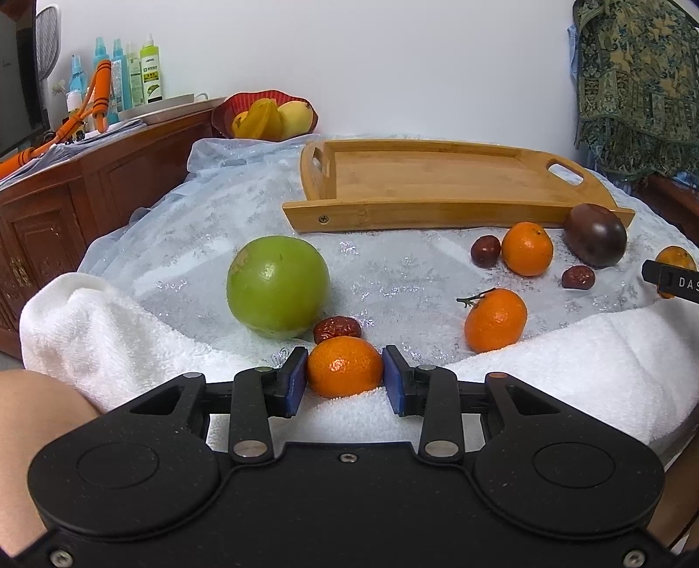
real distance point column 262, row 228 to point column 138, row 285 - 5 inches
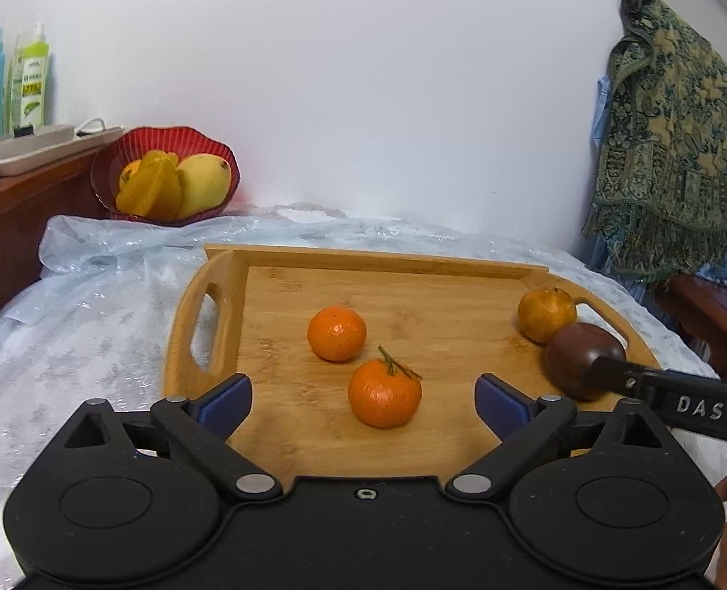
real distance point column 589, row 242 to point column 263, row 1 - 33 inches
